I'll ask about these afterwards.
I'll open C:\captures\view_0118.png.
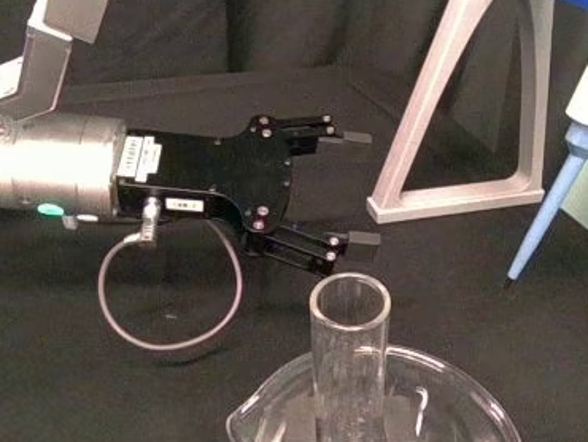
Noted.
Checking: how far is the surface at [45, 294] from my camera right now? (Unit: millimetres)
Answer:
428
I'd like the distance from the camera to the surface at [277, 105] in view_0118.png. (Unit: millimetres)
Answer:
712
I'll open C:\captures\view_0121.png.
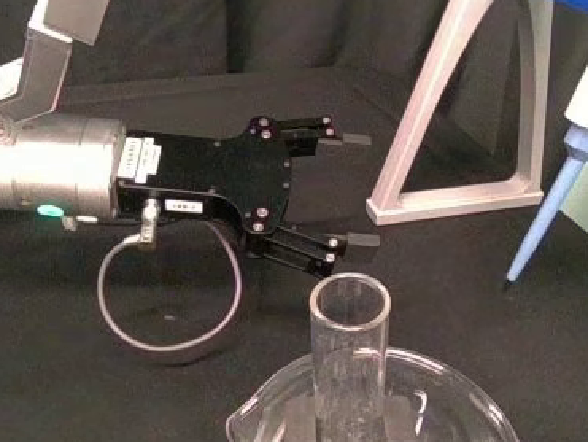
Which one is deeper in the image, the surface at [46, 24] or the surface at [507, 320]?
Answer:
surface at [507, 320]
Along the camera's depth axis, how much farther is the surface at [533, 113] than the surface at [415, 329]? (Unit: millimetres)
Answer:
82
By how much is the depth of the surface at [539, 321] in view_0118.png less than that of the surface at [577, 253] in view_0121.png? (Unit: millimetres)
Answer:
66
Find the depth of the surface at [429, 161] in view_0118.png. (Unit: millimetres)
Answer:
614
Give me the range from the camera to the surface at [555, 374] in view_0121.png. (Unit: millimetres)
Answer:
400
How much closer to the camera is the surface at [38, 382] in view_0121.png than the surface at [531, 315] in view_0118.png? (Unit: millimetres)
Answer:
75
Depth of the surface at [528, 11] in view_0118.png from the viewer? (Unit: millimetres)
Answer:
460
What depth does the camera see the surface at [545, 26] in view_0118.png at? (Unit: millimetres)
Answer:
467
